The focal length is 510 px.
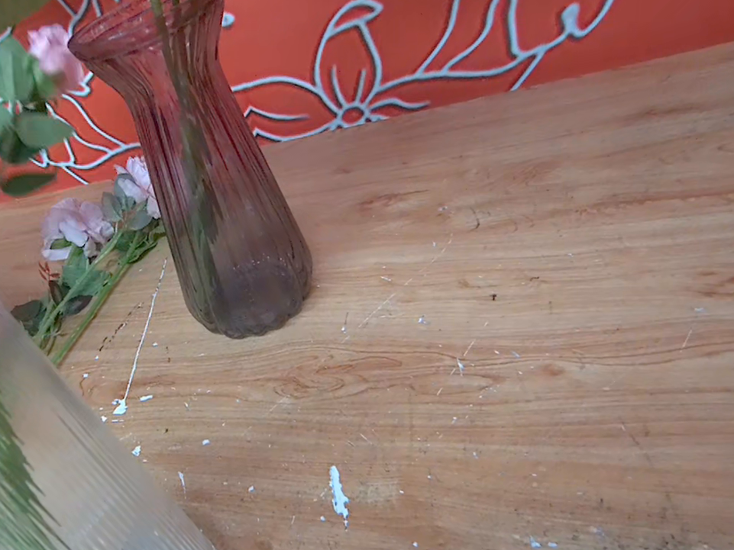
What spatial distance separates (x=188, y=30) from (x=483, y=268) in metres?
0.246

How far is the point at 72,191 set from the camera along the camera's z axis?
649mm

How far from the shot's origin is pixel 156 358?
37.8 centimetres

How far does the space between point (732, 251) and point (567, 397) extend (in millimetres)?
140

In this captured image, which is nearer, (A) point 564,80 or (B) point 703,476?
(B) point 703,476

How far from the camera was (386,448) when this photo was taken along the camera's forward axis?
30.0 cm

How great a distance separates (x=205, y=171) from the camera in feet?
1.030

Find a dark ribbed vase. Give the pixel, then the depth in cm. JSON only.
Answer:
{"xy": [216, 207], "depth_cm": 32.7}

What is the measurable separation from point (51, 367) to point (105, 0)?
0.540 metres

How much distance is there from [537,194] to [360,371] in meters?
0.200

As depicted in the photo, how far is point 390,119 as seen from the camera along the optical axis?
595 mm

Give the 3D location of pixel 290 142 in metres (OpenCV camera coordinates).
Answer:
(-0.094, -0.147, 0.608)

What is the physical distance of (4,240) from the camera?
58.3 centimetres

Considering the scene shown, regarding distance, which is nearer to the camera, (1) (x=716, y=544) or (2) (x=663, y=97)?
(1) (x=716, y=544)

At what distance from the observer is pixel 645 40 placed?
0.579 metres

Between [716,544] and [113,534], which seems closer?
[113,534]

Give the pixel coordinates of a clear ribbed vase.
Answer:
(57, 531)

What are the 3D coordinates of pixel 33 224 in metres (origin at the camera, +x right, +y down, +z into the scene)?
(-0.443, -0.066, 0.600)

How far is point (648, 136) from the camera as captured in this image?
0.476 meters
